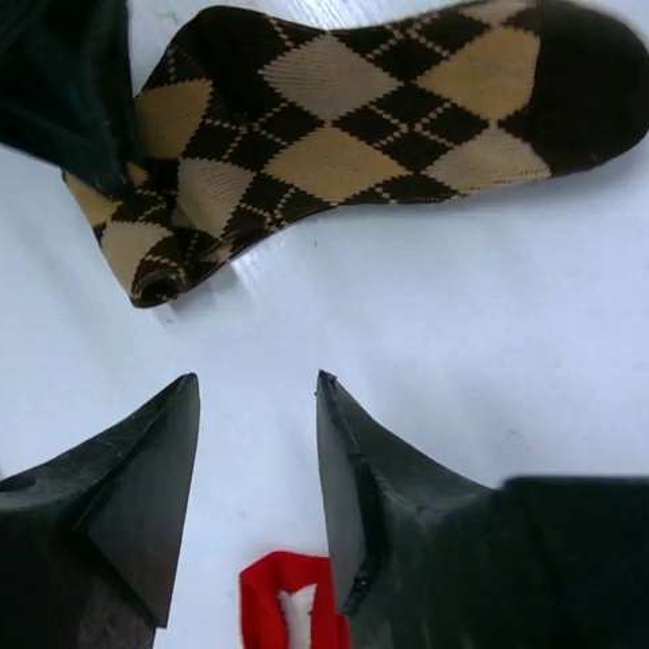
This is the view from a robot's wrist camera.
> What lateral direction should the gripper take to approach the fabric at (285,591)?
Right
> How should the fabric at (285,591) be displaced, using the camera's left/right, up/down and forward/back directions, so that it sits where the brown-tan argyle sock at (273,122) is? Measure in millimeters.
6 mm left, 213 mm up, 23 mm back
